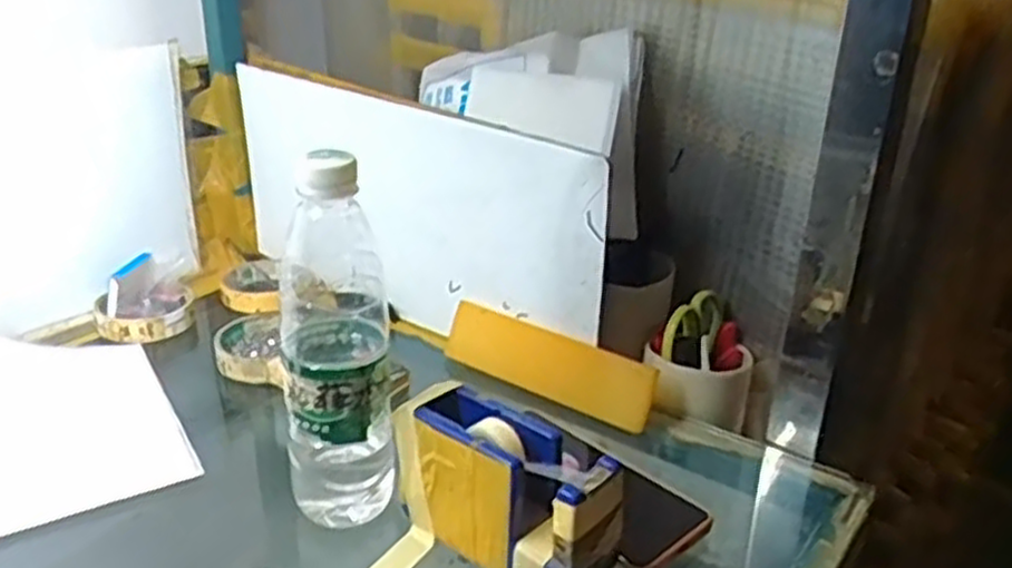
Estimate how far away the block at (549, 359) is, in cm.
67.5
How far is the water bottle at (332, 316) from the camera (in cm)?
50.2
